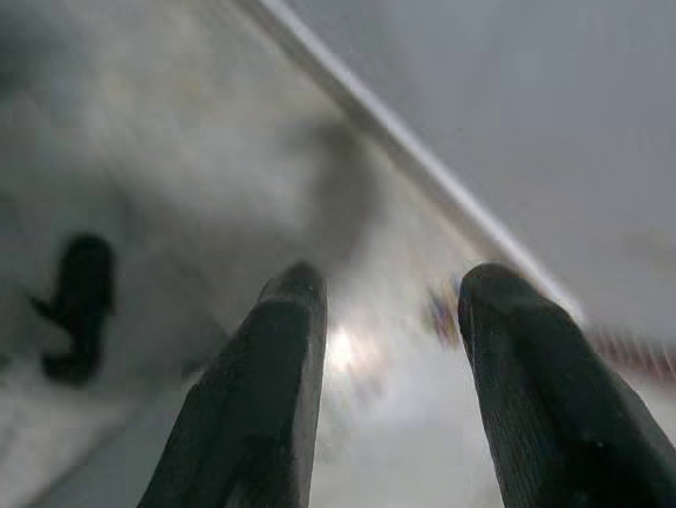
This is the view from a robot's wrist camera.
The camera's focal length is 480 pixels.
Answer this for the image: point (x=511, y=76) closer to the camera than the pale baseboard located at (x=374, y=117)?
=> Yes.
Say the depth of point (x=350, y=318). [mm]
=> The distance between the lens and point (x=350, y=318) is 653 millimetres.
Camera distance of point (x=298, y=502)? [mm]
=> From the lens, point (x=298, y=502) is about 67 millimetres away.
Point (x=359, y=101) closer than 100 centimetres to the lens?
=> Yes.
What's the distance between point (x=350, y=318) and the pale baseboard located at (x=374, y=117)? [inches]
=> The direct distance between point (x=350, y=318) and the pale baseboard located at (x=374, y=117) works out to 10 inches.
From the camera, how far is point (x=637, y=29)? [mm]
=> The z-distance from the camera to point (x=637, y=29) is 200 millimetres.
